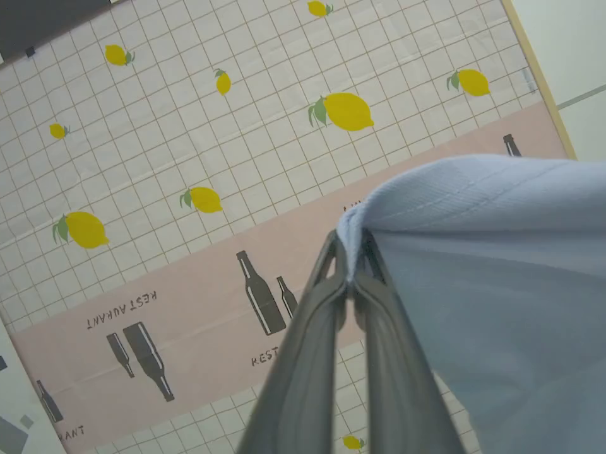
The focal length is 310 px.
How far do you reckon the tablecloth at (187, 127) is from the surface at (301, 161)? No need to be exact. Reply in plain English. 187 millimetres
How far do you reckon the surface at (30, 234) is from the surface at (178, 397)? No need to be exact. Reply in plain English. 371 millimetres
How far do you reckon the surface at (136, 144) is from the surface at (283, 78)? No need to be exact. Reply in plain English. 257 millimetres
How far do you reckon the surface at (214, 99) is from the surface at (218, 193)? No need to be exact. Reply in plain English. 147 millimetres
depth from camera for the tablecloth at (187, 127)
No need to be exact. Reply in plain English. Depth: 500 millimetres.
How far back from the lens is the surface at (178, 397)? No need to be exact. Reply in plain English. 498 millimetres from the camera.
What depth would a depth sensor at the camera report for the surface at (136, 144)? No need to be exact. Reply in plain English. Around 513 millimetres.
